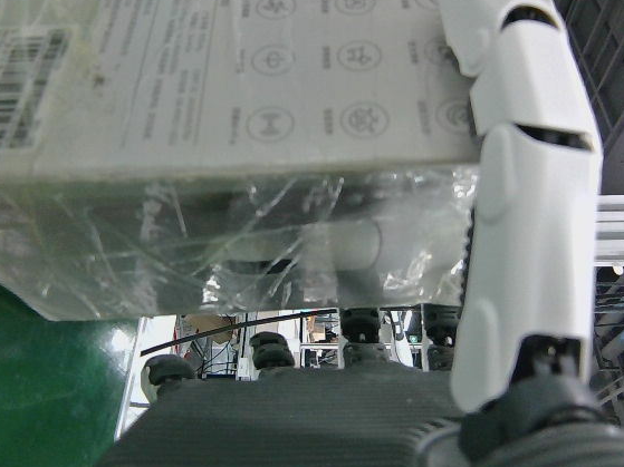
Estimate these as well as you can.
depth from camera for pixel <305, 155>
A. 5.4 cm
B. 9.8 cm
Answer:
B. 9.8 cm
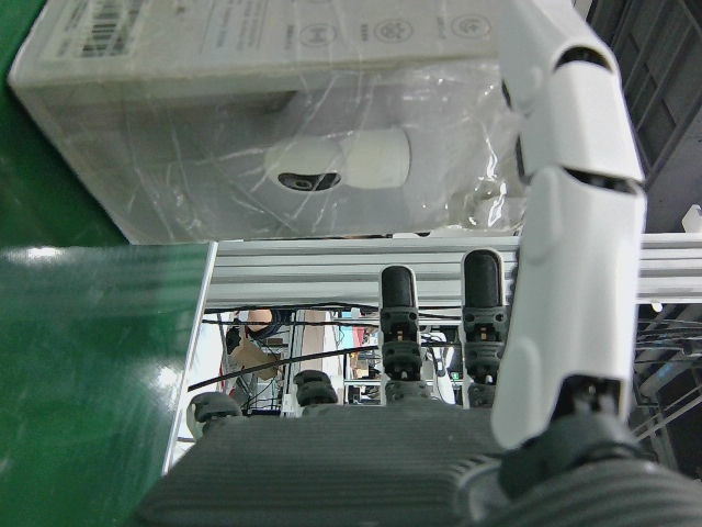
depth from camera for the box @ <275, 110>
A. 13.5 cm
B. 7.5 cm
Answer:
A. 13.5 cm
